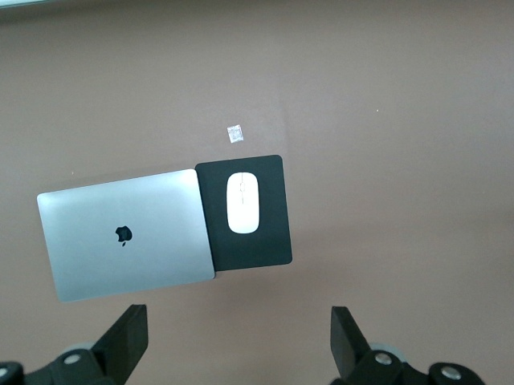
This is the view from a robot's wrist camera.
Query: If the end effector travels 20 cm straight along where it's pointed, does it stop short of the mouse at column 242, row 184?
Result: Yes.
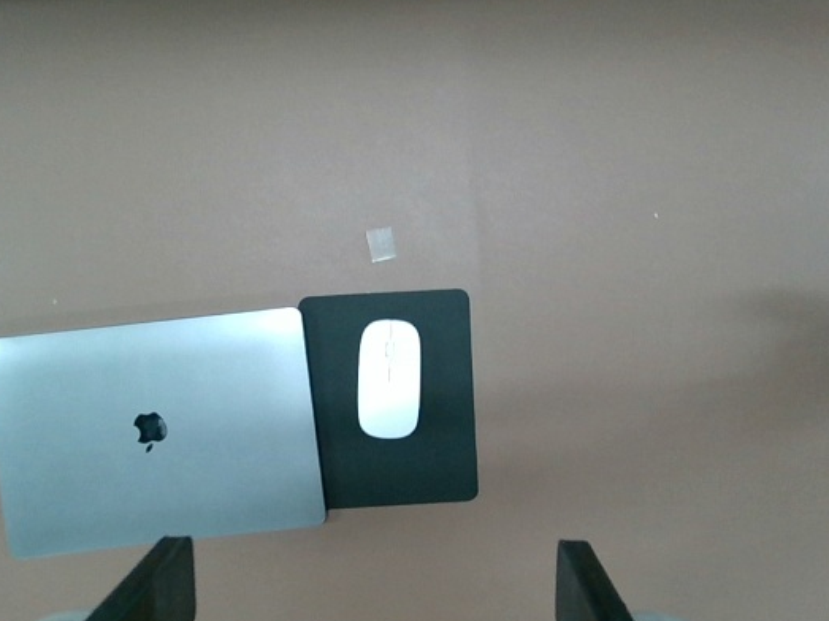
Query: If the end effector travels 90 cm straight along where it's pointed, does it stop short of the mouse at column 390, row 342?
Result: No.
